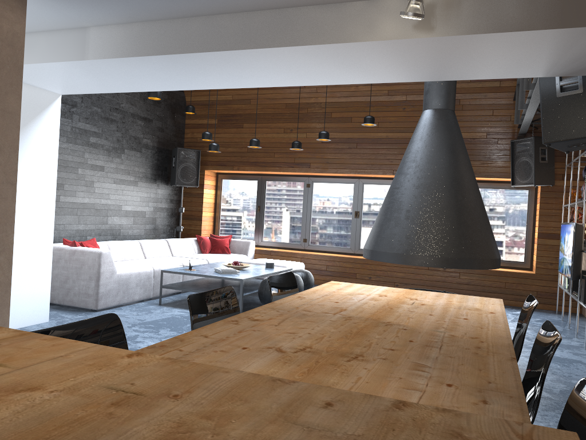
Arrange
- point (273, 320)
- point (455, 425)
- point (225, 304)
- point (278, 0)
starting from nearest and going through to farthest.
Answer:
1. point (455, 425)
2. point (273, 320)
3. point (225, 304)
4. point (278, 0)

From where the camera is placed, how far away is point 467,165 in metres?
4.36

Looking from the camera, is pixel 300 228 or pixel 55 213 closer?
pixel 55 213

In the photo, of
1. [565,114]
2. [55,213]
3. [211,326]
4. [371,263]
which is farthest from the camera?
[371,263]

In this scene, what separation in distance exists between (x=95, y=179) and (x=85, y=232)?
0.82 m

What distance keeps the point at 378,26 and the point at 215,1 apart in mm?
1020

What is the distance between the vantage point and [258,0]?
3087 millimetres

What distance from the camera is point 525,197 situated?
26.9 ft

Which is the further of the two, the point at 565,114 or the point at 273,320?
the point at 565,114

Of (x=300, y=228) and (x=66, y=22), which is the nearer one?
(x=66, y=22)

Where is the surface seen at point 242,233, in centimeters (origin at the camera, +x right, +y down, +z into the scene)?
(-99, 28, 997)

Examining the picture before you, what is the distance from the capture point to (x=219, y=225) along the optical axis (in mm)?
10151

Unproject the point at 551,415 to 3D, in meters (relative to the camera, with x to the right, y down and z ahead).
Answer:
(1.68, 1.27, 3.29)

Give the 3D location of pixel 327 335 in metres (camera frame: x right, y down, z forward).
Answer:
(0.14, 0.47, 2.04)

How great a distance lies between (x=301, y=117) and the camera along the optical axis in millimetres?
9061

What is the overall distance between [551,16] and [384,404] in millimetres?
2612

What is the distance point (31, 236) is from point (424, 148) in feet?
12.1

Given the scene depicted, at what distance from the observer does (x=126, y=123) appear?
8.33m

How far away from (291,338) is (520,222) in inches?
286

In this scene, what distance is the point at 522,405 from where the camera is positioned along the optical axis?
4.50 ft

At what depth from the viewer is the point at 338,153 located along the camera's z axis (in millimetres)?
8814

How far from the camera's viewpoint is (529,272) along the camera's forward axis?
7820 mm

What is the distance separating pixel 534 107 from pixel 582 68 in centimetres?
264
